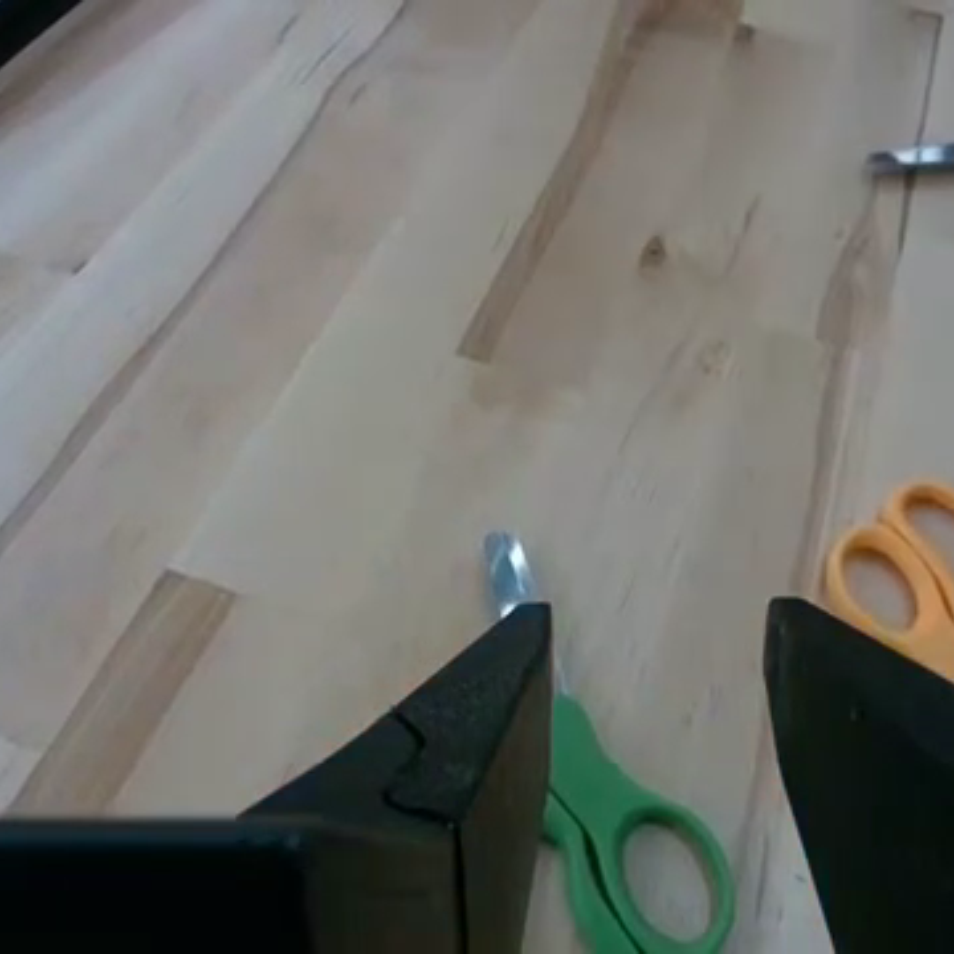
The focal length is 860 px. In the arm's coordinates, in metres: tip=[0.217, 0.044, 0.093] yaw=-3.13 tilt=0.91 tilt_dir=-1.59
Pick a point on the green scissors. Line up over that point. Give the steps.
Green scissors: at (602, 806)
Where the gripper would land: (611, 810)
Offset right in the image ≈ -0.002 m
Offset up in the image ≈ 0.001 m
Image right, in the arm's axes = (cos(yaw), sin(yaw)) = (cos(-3.13), sin(-3.13)) = (-1.000, -0.012)
Image up, in the arm's axes = (-sin(yaw), cos(yaw)) = (0.012, -1.000)
Move = offset right × image right + offset up × image up = -0.002 × (-1.000, -0.012) + 0.001 × (0.012, -1.000) = (0.002, -0.001) m
New position = tip + move = (0.217, 0.044) + (0.002, -0.001) = (0.219, 0.043) m
Length of the move = √(0.002² + (-0.001)²) = 0.002 m
Lined up before the move (within 0.02 m)? 0.002 < 0.02, so yes
